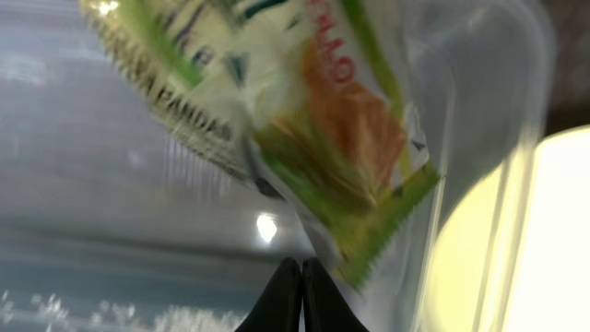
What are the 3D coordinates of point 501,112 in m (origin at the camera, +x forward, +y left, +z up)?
(0.164, -0.113, 0.030)

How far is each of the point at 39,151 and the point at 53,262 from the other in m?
0.07

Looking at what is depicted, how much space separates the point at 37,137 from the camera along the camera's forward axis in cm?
18.3

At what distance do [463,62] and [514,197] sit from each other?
0.265 ft

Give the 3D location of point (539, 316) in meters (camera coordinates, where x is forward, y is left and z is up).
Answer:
(0.174, -0.142, -0.088)

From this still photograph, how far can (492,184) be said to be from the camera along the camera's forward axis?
0.17 meters

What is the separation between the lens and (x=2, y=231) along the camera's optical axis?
7.52 inches

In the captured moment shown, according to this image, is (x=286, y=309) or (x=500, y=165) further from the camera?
(x=500, y=165)

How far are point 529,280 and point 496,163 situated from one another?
7.2 cm

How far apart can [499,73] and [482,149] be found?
0.04 metres

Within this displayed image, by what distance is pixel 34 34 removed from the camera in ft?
0.57

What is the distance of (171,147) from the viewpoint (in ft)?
0.58

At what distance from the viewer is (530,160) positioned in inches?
6.39

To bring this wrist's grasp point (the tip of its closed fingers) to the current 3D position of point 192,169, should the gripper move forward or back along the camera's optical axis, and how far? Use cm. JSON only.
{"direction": "forward", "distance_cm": 8.2}

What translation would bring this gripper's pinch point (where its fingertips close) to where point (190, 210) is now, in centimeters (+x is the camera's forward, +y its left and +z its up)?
(8.6, 6.4, 0.7)

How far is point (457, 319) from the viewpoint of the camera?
175 mm

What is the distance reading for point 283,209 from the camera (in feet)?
0.57

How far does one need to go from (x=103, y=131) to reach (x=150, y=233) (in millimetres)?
68

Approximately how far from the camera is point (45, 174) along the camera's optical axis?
18.6cm

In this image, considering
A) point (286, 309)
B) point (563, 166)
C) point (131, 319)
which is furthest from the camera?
point (131, 319)

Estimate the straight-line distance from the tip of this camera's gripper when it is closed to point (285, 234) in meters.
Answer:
0.08

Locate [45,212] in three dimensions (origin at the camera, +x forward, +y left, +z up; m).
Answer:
(0.188, 0.160, -0.029)

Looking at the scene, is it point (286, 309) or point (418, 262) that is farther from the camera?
point (418, 262)

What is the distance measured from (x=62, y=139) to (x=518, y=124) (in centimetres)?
26.8

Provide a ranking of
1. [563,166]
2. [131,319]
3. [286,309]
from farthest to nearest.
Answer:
[131,319] > [563,166] > [286,309]

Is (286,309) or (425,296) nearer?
(286,309)

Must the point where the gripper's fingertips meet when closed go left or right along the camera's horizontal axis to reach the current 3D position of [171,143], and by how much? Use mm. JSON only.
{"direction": "left", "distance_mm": 73}
